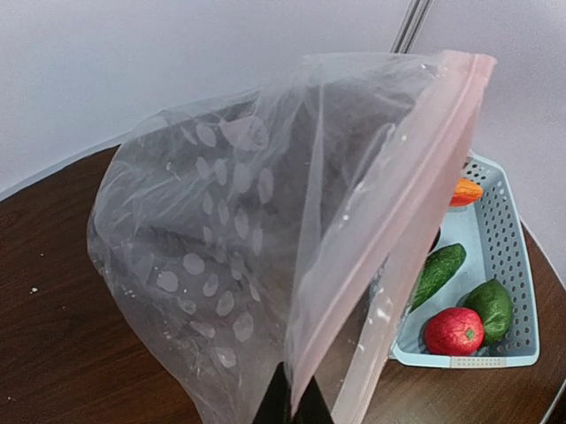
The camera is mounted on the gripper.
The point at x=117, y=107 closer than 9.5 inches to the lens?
No.

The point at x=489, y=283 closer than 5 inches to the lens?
No.

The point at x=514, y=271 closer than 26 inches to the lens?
Yes.

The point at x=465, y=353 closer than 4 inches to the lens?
No.

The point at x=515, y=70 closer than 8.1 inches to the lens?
No.

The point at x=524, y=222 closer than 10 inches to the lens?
No.

